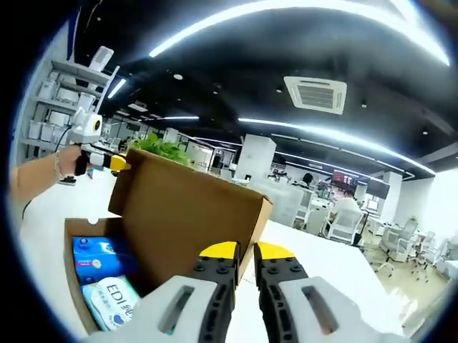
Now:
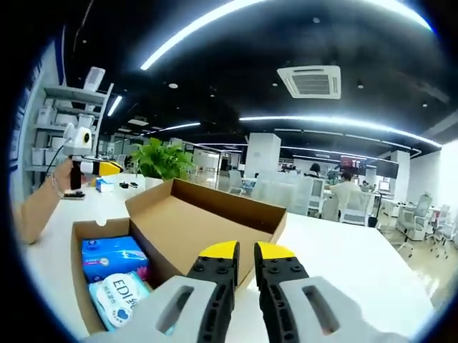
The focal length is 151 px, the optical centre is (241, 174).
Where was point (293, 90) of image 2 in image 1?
[296, 99]
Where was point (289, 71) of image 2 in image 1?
[295, 81]
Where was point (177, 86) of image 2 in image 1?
[181, 77]
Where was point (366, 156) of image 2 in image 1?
[359, 172]
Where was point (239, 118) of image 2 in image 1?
[238, 119]
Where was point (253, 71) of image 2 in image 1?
[260, 75]
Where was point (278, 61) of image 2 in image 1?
[286, 69]
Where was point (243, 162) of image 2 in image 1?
[236, 162]
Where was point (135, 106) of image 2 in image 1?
[137, 91]
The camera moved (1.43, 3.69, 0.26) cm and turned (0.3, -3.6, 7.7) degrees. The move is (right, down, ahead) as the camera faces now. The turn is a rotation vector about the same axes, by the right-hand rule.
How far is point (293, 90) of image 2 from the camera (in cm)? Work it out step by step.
Same point in image 1: (296, 99)
Lens distortion: too large to triangulate
Depth ≈ 224.0 cm
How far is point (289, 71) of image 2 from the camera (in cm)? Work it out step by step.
Same point in image 1: (295, 81)
Lens distortion: too large to triangulate
Depth ≈ 175.6 cm
